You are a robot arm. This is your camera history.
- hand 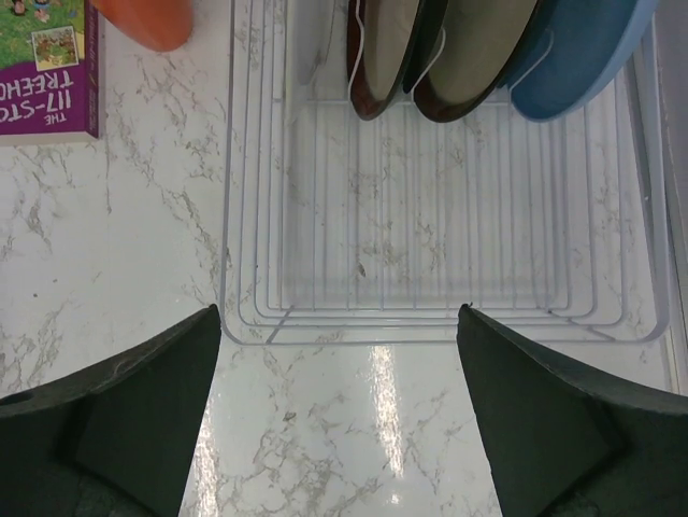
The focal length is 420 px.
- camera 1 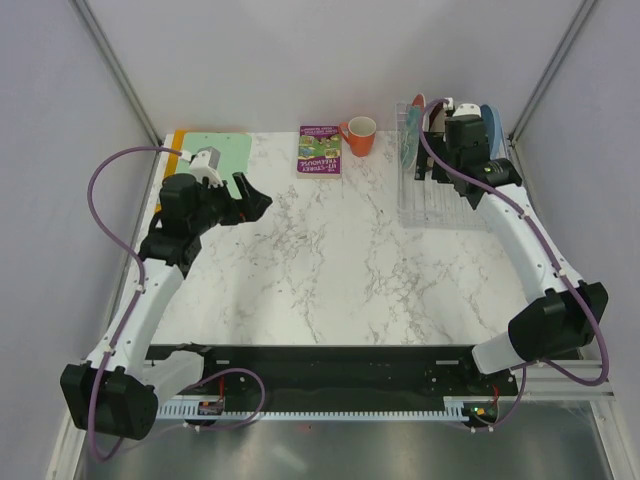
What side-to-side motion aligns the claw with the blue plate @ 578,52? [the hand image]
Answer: Should be 17.4 centimetres to the right.
